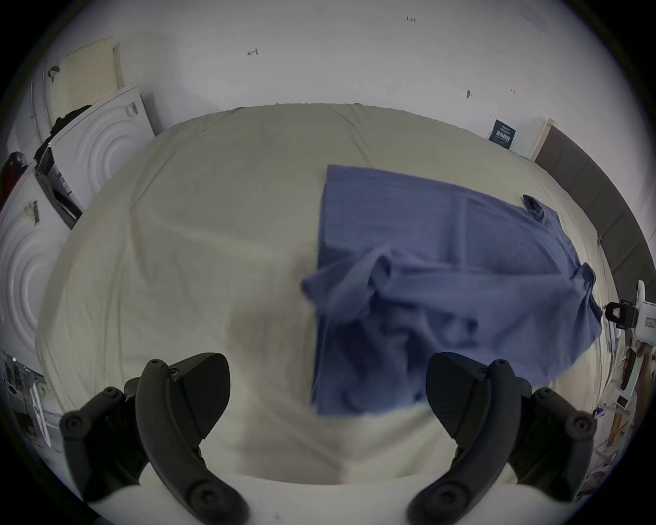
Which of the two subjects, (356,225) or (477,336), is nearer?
(477,336)

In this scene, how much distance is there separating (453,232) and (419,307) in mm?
124

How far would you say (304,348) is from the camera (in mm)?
140

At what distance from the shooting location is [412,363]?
13.1 centimetres

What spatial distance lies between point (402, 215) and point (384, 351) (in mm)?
157

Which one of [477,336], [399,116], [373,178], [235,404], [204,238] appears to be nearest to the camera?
[235,404]

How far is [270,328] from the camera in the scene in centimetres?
14.7

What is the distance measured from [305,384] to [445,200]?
0.289 meters

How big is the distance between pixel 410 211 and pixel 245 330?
0.224 meters

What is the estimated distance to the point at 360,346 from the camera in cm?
14.0

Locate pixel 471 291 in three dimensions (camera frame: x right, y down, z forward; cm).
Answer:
(14.6, 2.8, 16.3)

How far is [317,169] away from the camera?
0.269 m

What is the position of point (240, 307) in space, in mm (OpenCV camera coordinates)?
(-76, 39, 155)

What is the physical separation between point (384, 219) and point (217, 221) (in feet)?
0.651

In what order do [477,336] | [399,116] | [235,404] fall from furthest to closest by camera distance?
[399,116] > [477,336] > [235,404]

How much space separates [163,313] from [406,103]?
1055 millimetres

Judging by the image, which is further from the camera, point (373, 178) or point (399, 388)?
point (373, 178)

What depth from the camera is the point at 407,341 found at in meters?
0.139

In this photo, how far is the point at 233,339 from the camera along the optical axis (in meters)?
0.140

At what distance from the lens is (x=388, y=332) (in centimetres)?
14.2

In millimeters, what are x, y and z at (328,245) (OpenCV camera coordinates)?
(0, -17, 190)

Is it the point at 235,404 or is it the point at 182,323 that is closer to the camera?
the point at 235,404

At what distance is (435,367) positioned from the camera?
0.078m
